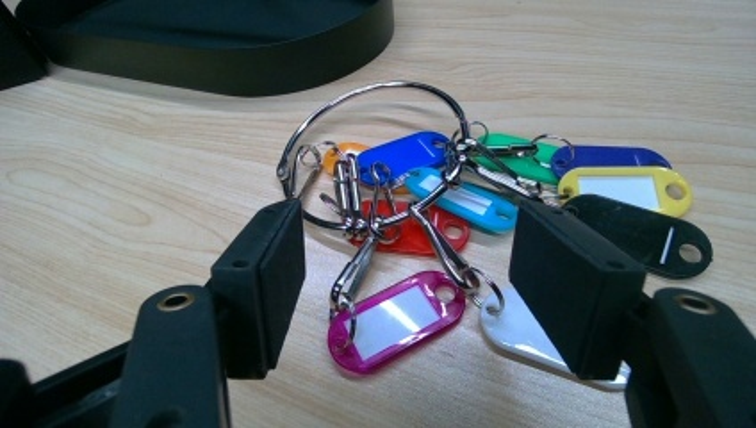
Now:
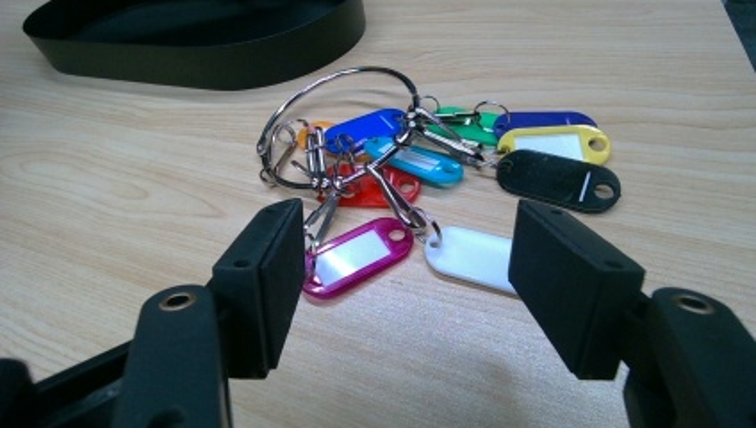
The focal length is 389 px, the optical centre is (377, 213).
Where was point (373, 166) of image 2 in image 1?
[418, 208]
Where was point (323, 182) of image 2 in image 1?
[358, 224]
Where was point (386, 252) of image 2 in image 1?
[433, 316]
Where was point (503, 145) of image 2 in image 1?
[566, 186]
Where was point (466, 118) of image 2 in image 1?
[520, 150]
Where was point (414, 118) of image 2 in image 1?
[464, 151]
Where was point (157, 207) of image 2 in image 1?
[162, 238]
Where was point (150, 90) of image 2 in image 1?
[155, 91]
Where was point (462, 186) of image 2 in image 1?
hidden
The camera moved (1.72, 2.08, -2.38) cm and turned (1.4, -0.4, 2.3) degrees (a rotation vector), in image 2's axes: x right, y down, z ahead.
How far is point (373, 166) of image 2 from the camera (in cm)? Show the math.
In image 1: (418, 208)
Lens distortion: small
Without the rotation = (418, 208) rotated by (-1.4, 0.4, -2.3) degrees = (421, 216)
Disparity in y = 216 − 166 = 50 px
Pixels from centre = 216 − 213 = 3 px
Depth = (focal length × move down − pixels from centre × move ahead) / disparity = (389 × 2.08 − 3 × (-2.38)) / 50 = (809.12 − (-7.14)) / 50 = 816.26 / 50 = 16.3 cm
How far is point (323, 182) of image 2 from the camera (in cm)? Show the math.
In image 1: (358, 224)
Lens distortion: small
Without the rotation = (358, 224) rotated by (-1.4, 0.4, -2.3) degrees = (361, 234)
Disparity in y = 234 − 182 = 52 px
Pixels from centre = 234 − 213 = 21 px
Depth = (focal length × move down − pixels from centre × move ahead) / disparity = (389 × 2.08 − 21 × (-2.38)) / 52 = (809.12 − (-49.98)) / 52 = 859.1 / 52 = 16.5 cm
